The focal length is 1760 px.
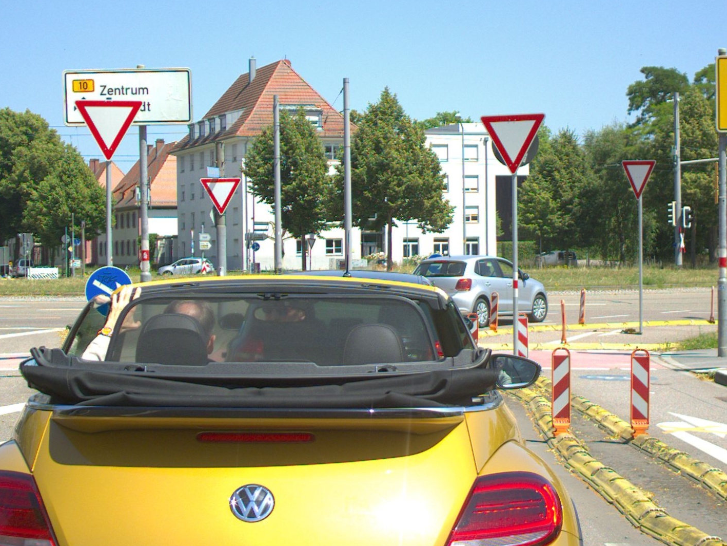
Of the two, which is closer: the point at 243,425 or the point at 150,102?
the point at 243,425

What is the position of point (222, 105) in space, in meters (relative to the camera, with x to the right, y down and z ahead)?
(-2.04, -2.42, 25.55)

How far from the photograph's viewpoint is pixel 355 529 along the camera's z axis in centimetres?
438

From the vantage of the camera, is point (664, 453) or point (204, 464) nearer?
point (204, 464)

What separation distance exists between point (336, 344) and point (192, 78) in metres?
20.2

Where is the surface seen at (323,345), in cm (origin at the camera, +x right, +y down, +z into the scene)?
(-13, 23, 572)

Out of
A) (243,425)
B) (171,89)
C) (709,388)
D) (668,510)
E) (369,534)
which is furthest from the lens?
(171,89)

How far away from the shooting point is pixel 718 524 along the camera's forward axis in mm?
10160

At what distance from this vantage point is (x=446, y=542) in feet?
14.6

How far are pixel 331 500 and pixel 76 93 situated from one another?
69.3 ft

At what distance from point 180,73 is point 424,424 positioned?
69.6 ft

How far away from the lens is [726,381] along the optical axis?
21817mm

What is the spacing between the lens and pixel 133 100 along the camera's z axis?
21.3 metres

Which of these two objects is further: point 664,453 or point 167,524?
point 664,453

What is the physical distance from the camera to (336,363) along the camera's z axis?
5706 mm

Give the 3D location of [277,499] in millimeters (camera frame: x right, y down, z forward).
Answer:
(-216, 566, 4429)

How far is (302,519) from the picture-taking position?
440cm

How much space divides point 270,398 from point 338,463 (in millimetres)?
295

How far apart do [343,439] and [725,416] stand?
13331 millimetres

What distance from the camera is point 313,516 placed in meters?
4.41

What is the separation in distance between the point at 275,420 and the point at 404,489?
42cm

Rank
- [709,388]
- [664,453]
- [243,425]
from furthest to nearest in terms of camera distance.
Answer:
[709,388], [664,453], [243,425]

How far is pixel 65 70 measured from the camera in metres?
25.2
